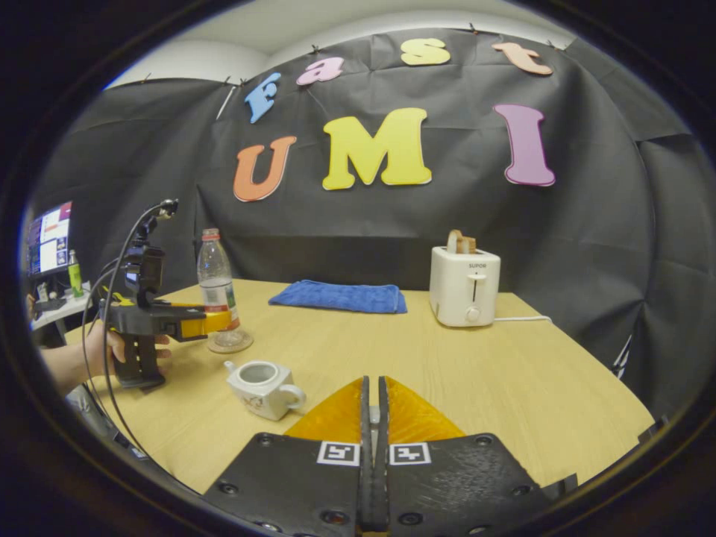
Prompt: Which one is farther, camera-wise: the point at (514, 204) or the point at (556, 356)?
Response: The point at (514, 204)

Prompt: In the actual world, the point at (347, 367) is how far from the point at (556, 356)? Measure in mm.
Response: 356 mm

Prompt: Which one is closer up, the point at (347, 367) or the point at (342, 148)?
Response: The point at (347, 367)

